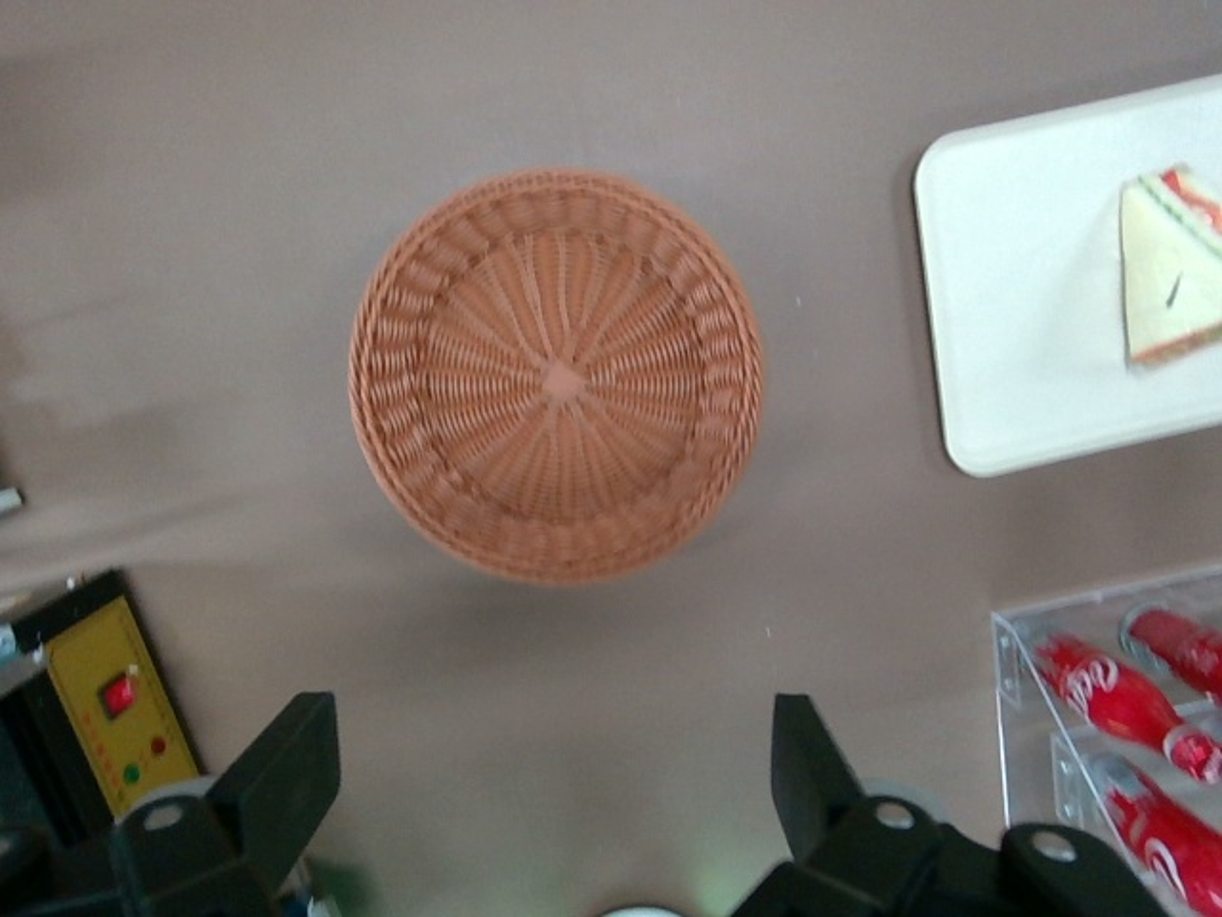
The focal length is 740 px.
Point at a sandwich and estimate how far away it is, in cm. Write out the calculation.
Pixel: (1169, 268)
Edges: (1170, 167), (1170, 358)
Span in pixels = 358 - 167 = 191 px
True span ~ 14.6 cm
Depth = focal length * true span / span in pixels = 740 * 14.6 / 191 = 56.6 cm
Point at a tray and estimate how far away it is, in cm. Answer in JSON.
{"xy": [1012, 287], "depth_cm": 58.1}
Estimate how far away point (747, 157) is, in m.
0.553
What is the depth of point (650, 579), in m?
0.616
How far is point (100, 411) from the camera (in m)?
0.564
